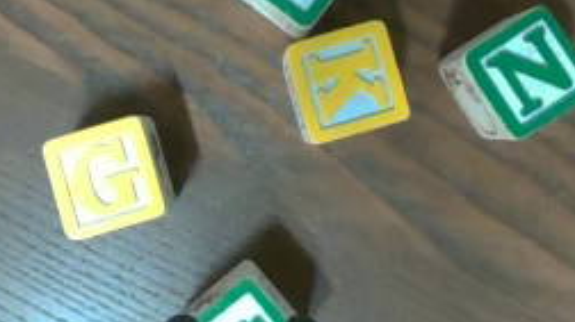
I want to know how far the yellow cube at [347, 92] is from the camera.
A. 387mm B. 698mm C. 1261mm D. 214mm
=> D
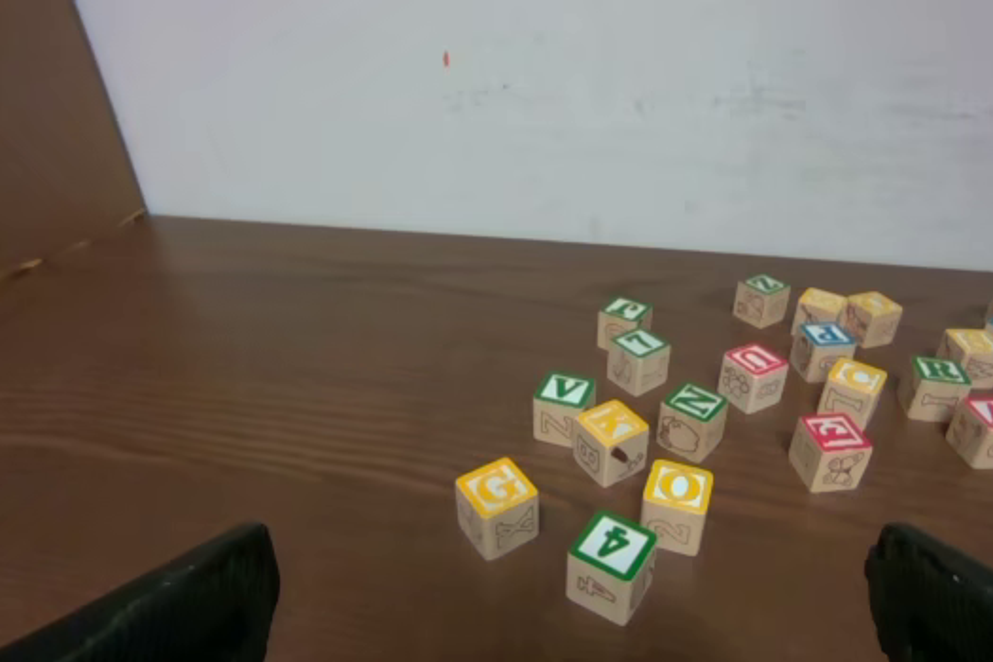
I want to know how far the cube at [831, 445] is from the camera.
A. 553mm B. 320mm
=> B
